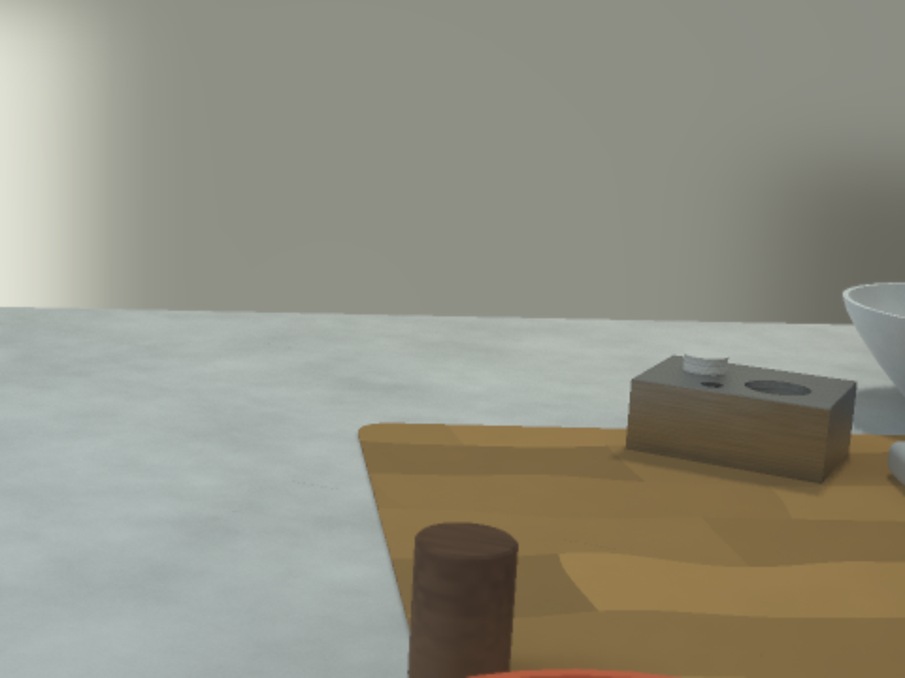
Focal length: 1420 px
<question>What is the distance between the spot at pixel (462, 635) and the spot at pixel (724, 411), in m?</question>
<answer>0.26</answer>
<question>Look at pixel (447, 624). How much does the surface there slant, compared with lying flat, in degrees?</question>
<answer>90</answer>
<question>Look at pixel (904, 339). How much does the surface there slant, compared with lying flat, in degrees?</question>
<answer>60</answer>
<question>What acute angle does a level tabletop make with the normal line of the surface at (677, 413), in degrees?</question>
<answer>0</answer>
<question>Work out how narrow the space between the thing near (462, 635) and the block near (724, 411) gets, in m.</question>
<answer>0.23</answer>
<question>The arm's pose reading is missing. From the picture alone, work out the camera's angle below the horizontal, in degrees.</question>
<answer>12</answer>
